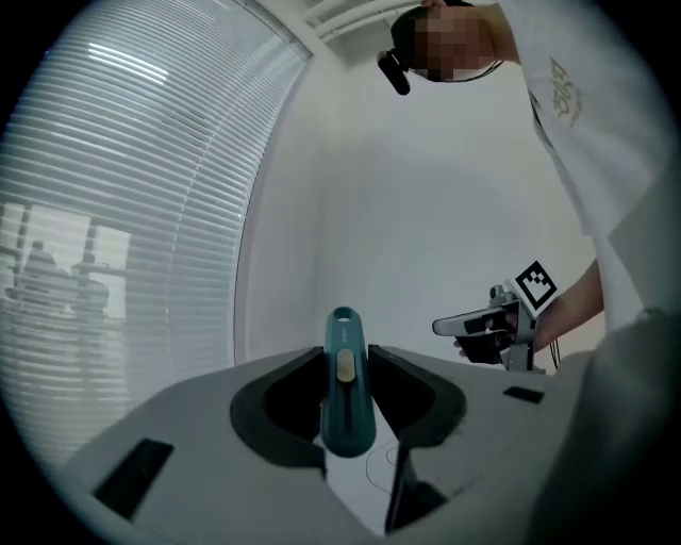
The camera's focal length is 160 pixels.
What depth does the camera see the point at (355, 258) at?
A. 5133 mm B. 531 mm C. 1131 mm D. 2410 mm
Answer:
B
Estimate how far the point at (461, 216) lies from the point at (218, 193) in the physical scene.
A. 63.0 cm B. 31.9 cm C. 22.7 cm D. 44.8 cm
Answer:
A
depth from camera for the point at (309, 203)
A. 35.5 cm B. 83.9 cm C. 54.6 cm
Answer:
C
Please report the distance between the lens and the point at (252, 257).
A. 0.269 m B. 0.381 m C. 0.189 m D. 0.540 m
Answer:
B
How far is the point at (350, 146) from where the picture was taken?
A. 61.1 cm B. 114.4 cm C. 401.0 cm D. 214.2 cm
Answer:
A
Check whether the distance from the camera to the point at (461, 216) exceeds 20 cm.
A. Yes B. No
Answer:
A
